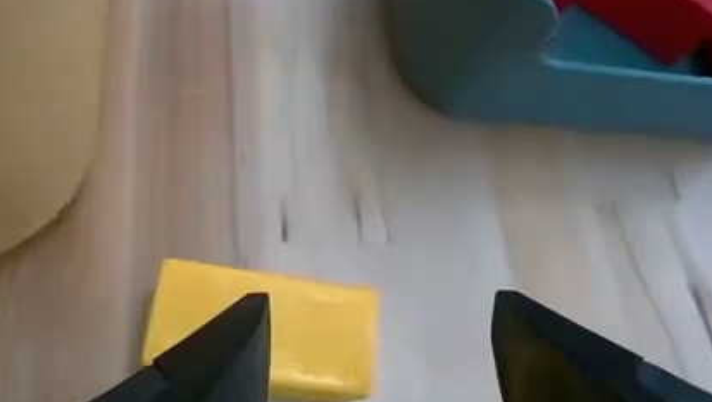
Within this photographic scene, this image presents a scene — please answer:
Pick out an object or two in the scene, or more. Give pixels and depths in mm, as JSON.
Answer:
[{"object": "teal tray", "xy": [592, 83], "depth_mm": 191}, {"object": "yellow block", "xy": [324, 339], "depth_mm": 149}]

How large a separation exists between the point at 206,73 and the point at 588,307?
0.542 ft

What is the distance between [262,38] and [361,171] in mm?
66

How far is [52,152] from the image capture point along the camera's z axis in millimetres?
139

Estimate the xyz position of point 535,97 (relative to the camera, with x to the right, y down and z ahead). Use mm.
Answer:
(62, -36, 201)

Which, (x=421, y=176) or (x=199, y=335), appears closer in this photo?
(x=199, y=335)

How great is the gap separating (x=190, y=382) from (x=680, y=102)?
0.205m

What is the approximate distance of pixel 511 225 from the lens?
215 mm

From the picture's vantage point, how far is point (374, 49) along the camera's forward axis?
0.764ft

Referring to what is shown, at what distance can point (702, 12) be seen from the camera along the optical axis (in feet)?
0.803

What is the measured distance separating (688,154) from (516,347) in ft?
0.667

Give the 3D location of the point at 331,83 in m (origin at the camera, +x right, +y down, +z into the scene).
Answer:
(-0.010, -0.045, 0.220)

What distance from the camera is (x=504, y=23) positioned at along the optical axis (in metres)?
0.166

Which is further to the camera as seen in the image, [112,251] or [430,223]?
[430,223]

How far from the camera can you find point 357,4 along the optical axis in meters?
0.240

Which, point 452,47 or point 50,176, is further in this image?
point 452,47

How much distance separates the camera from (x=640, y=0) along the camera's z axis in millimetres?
252

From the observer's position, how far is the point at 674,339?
0.213 metres
